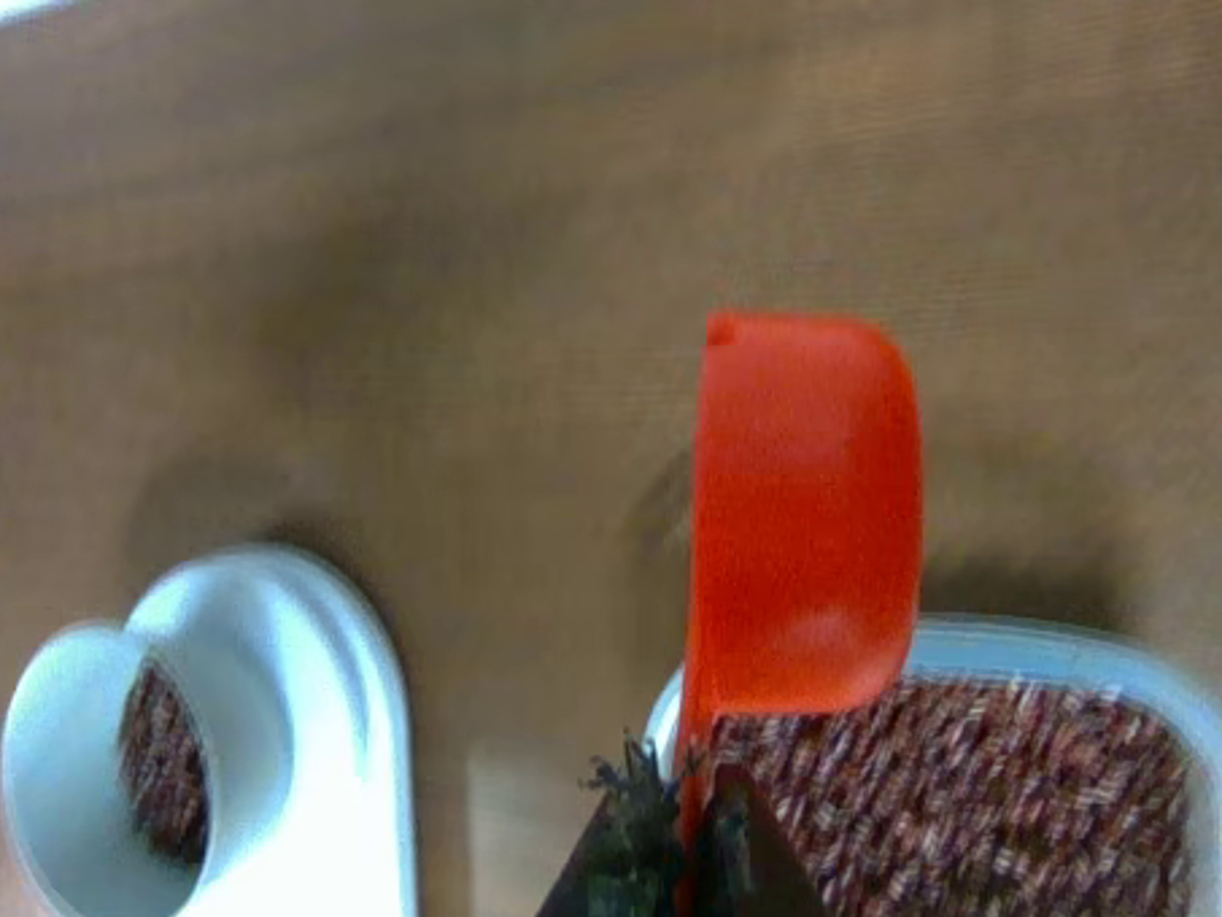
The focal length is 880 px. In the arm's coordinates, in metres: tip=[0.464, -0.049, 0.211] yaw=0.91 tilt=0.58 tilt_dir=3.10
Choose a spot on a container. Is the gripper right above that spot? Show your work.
Container: pixel (961, 648)
Going straight down, the gripper lands at: (929, 604)
Offset right in the picture ≈ 0.016 m
Offset up in the picture ≈ -0.004 m
Picture right, in the arm's axes = (cos(yaw), sin(yaw)) = (cos(0.91), sin(0.91)) = (0.614, 0.790)
Picture up, in the arm's axes = (-sin(yaw), cos(yaw)) = (-0.790, 0.614)
Move = offset right · picture right + offset up · picture up = 0.016 · (0.614, 0.790) + (-0.004) · (-0.790, 0.614) = (0.013, 0.010) m
New position = tip + move = (0.464, -0.049) + (0.013, 0.010) = (0.477, -0.039) m
Length of the move = √(0.013² + 0.010²) = 0.016 m
Lined up (within 0.02 m)? 0.016 < 0.02, so yes
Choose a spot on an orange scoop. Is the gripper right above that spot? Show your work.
Orange scoop: pixel (805, 432)
Going straight down, the gripper lands at: (929, 604)
Offset right in the picture ≈ 0.010 m (measured in the arm's xy plane; from this camera angle, the point appears left of the landing spot)
Offset up in the picture ≈ 0.041 m
Picture right, in the arm's axes = (cos(yaw), sin(yaw)) = (cos(0.91), sin(0.91)) = (0.614, 0.790)
Picture up, in the arm's axes = (-sin(yaw), cos(yaw)) = (-0.790, 0.614)
Move = offset right · picture right + offset up · picture up = 0.010 · (0.614, 0.790) + 0.041 · (-0.790, 0.614) = (-0.026, 0.033) m
New position = tip + move = (0.464, -0.049) + (-0.026, 0.033) = (0.438, -0.016) m
Length of the move = √((-0.026)² + 0.033²) = 0.042 m
Lined up (within 0.02 m)? 0.042 ≥ 0.02, so no
